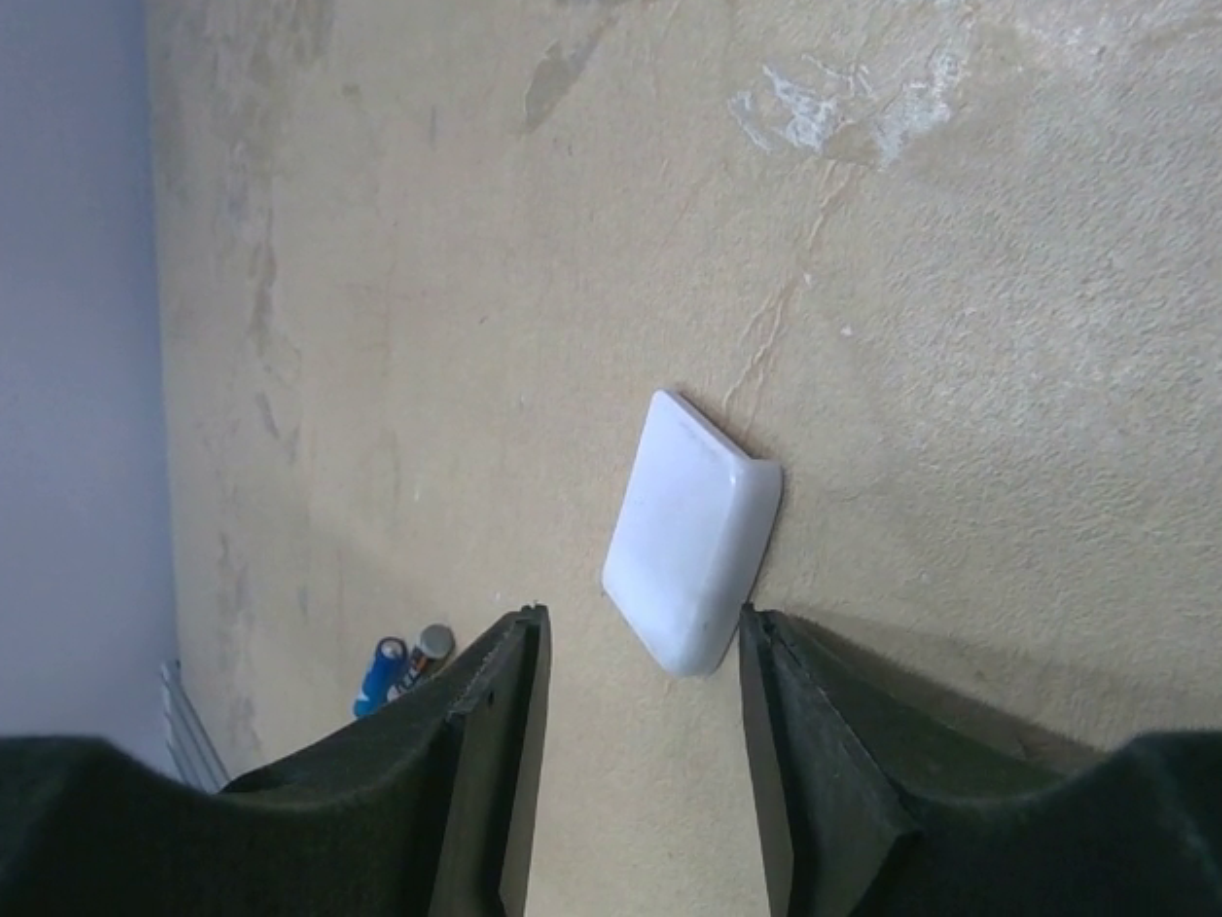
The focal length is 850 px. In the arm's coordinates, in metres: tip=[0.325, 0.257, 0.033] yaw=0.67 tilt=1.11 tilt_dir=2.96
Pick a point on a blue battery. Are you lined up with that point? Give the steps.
Blue battery: at (392, 649)
Spot straight below the gripper: (701, 600)
Offset right in the picture ≈ -0.162 m
Offset up in the picture ≈ -0.048 m
Picture right, in the arm's axes = (cos(yaw), sin(yaw)) = (cos(0.67), sin(0.67)) = (0.784, 0.621)
Picture up, in the arm's axes = (-sin(yaw), cos(yaw)) = (-0.621, 0.784)
Move = offset right · picture right + offset up · picture up = -0.162 · (0.784, 0.621) + (-0.048) · (-0.621, 0.784) = (-0.097, -0.138) m
Target = tip + move = (0.325, 0.257) + (-0.097, -0.138) = (0.228, 0.119) m
Length of the move = √((-0.097)² + (-0.138)²) = 0.169 m
Lined up (within 0.02 m)? 0.169 ≥ 0.02, so no
